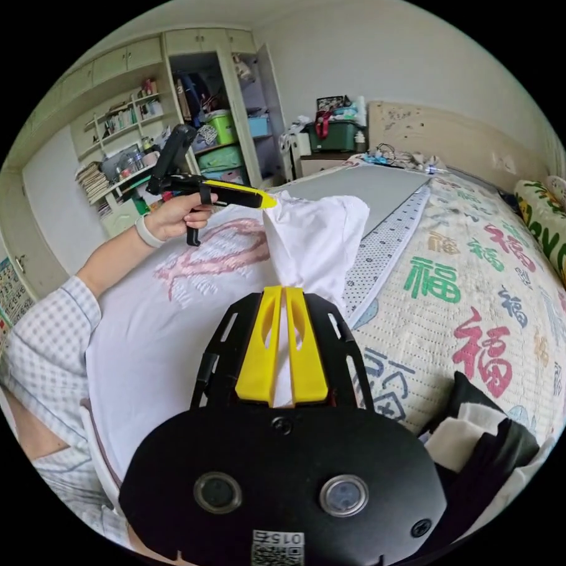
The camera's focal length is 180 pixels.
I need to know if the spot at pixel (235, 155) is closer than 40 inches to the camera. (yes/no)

No.

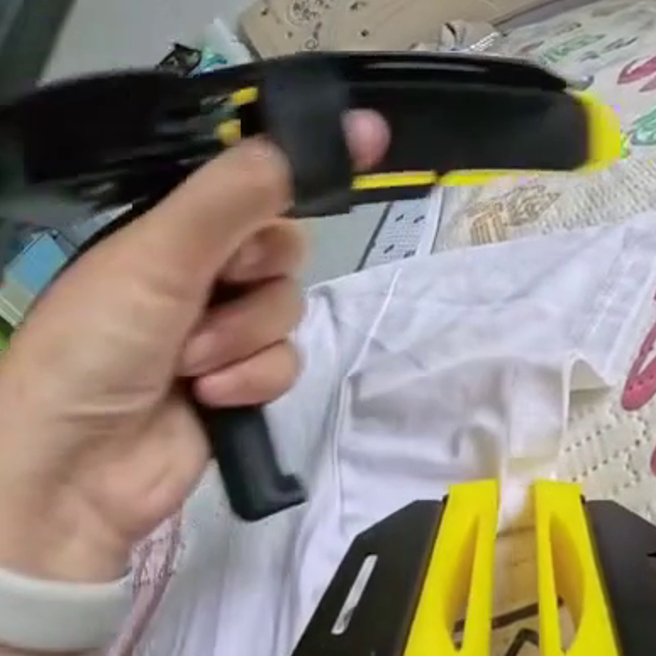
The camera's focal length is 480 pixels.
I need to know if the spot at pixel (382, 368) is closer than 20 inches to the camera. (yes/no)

Yes.

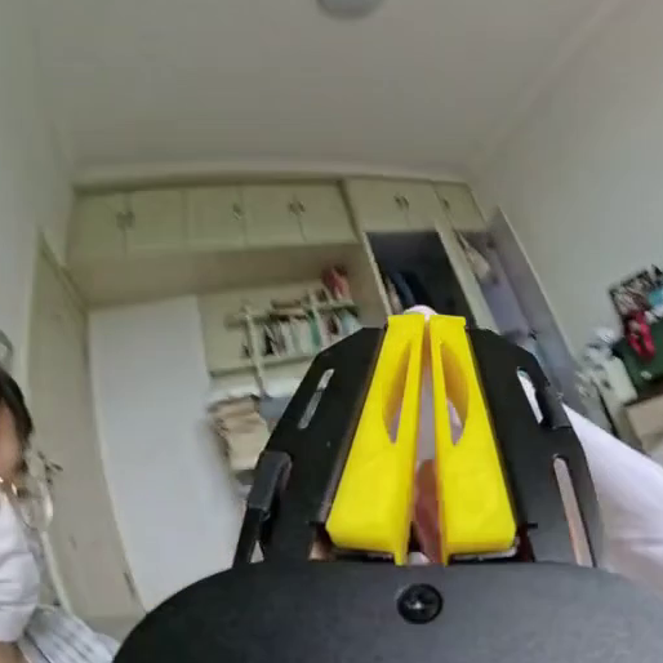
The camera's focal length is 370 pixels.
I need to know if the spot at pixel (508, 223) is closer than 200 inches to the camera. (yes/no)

Yes.

